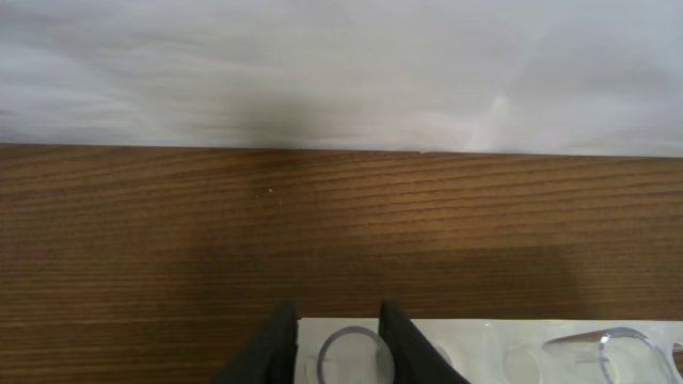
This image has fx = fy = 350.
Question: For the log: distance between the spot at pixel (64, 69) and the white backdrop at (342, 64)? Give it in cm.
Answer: About 16.6 centimeters.

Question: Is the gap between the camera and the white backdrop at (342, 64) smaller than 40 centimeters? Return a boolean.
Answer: True

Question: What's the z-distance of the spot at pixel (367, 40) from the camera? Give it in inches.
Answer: About 7.4 inches.

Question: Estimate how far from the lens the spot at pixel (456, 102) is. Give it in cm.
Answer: About 22.6 centimeters.

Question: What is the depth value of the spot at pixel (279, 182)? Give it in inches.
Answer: About 9.8 inches.

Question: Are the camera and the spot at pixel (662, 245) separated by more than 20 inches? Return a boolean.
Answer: False

